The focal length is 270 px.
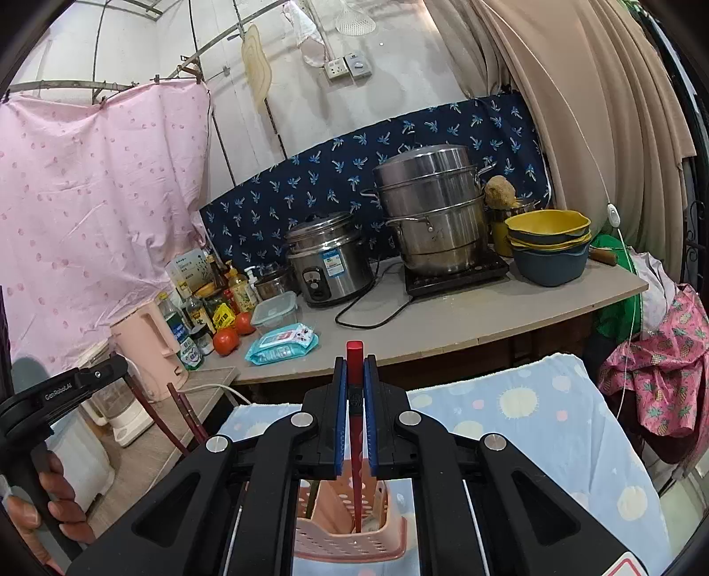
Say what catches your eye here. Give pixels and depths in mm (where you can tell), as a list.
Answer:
- pale blue cloth [532,421]: 300 mm
- holder [350,541]

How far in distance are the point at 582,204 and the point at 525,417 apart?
2.791ft

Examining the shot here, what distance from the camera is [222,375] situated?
60.4 cm

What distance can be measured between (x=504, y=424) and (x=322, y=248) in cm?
64.4

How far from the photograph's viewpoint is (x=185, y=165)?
3.025 feet

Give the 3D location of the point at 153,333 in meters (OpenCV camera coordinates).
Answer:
(-0.520, 0.093, 0.562)

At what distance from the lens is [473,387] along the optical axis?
409 mm

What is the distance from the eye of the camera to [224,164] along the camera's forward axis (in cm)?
107.6

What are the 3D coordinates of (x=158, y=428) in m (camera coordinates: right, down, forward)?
(-0.445, 0.294, 0.447)

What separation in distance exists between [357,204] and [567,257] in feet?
2.432

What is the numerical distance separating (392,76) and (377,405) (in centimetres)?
121.7

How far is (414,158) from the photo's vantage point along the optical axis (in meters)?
0.571

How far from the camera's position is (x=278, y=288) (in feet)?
3.341

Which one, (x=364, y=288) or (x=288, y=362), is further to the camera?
(x=364, y=288)

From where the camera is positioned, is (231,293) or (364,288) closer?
(364,288)

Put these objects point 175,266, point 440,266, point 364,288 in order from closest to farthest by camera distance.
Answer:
point 440,266
point 364,288
point 175,266

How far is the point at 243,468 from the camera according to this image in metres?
0.063

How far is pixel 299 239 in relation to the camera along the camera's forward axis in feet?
2.618
